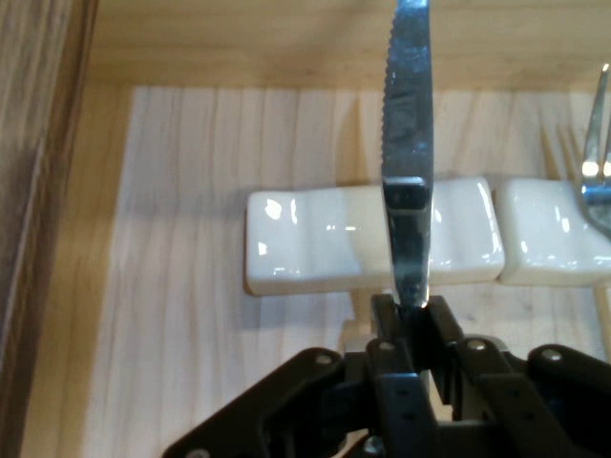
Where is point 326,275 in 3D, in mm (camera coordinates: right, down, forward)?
(9, 19, 234)

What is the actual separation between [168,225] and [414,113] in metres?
0.14

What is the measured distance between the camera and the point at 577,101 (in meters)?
0.27

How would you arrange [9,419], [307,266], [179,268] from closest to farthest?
[9,419] < [307,266] < [179,268]

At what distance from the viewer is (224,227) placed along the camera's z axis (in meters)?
0.26

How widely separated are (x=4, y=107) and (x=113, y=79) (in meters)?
0.13

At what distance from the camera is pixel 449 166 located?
265 mm

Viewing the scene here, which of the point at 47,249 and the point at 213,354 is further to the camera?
the point at 213,354

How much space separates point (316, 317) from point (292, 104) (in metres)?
0.10

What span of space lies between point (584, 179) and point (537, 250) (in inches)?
1.38

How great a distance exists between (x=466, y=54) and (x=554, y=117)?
0.182ft

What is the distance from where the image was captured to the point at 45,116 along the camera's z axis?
0.16 meters

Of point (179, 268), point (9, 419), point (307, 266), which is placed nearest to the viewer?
point (9, 419)

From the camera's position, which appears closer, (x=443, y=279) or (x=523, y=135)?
(x=443, y=279)

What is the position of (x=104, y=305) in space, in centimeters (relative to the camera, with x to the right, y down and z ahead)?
(-8.8, 3.4, 25.4)

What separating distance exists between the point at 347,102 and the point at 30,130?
0.510 feet

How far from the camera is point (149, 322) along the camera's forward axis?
0.822 feet

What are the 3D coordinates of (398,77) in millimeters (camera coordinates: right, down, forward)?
(25, -41, 157)

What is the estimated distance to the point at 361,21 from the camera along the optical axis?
0.23m

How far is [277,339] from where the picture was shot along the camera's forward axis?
0.806 feet

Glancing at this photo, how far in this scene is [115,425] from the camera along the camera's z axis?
0.785 feet

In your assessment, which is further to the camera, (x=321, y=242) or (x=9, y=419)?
(x=321, y=242)

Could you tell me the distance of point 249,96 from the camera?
0.28 meters
